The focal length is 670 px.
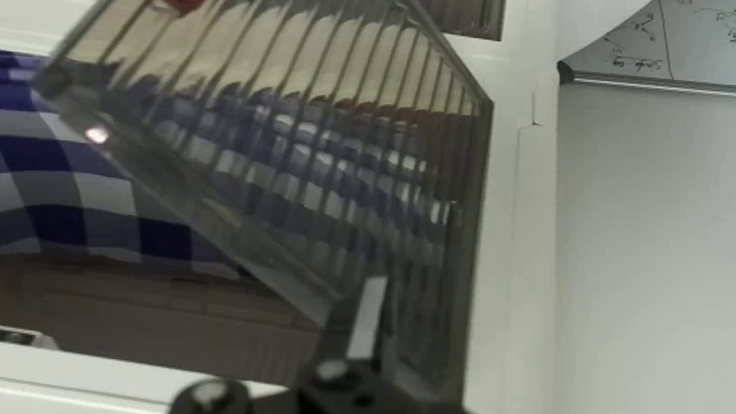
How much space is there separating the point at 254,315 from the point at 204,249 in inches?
3.19

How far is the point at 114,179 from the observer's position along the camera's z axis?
0.538 meters

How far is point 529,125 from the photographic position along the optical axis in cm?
38.8

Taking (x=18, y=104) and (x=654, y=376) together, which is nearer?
(x=18, y=104)

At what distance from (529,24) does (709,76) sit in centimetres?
59.2

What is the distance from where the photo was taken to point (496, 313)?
0.989ft

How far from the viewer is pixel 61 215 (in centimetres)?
57.5

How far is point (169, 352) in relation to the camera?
2.017 ft

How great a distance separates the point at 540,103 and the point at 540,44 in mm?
60

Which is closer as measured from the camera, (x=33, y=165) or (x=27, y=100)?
(x=27, y=100)

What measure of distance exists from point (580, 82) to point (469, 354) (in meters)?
0.727

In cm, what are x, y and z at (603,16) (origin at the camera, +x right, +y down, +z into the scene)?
(23.9, -19.3, 66.6)

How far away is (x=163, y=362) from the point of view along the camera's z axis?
0.608 meters

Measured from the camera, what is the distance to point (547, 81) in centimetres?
41.7

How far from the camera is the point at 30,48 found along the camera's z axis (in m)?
0.449

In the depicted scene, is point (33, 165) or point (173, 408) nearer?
point (173, 408)

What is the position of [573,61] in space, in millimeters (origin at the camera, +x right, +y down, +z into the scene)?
(292, -207, 939)

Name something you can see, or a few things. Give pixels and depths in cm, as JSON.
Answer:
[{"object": "blue-and-white checked cloth", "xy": [39, 153], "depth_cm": 51.9}]
